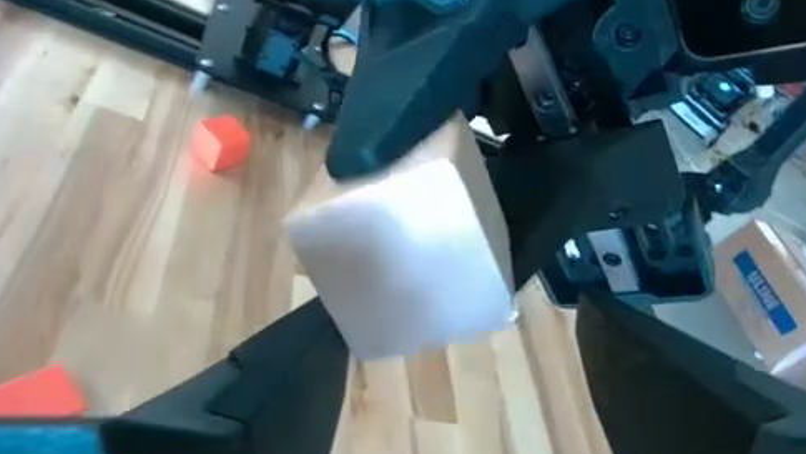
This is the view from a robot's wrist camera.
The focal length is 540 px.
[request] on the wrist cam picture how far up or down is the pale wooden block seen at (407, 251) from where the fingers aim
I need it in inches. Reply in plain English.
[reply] Target offset 0.7in up.
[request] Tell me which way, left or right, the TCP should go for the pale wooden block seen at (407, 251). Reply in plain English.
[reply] Hmm, left.
